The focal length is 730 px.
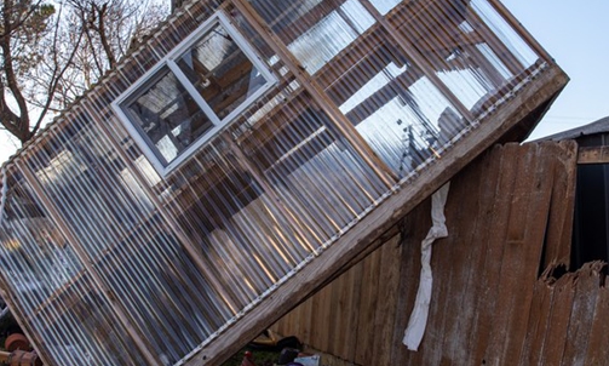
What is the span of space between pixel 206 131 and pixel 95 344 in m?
1.55

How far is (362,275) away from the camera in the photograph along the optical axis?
7.00 metres

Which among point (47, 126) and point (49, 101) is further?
point (49, 101)

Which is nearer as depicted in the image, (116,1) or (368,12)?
(368,12)

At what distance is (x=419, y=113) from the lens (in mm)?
4568

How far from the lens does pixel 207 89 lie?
4.86 meters

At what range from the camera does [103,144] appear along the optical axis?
16.5ft

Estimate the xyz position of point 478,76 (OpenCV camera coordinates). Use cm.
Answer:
(109, -67, 469)

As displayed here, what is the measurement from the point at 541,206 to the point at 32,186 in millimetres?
3444

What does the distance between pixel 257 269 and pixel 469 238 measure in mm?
1351

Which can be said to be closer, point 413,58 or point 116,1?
point 413,58

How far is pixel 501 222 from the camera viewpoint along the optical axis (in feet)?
14.7

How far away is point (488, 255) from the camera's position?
4.52m

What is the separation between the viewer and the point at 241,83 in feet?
15.8

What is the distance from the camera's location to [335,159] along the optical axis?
179 inches

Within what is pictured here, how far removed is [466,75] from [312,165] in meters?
1.13

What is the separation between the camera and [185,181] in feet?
15.6

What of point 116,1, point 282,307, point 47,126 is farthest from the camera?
point 116,1

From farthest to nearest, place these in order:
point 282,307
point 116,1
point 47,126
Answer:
point 116,1 → point 47,126 → point 282,307

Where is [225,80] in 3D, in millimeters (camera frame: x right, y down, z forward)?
(-529, -688, 4878)

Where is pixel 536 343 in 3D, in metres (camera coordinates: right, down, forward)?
(1.25, 0.86, 4.13)

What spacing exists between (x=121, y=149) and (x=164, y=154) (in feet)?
1.12

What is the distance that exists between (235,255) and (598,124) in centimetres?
473
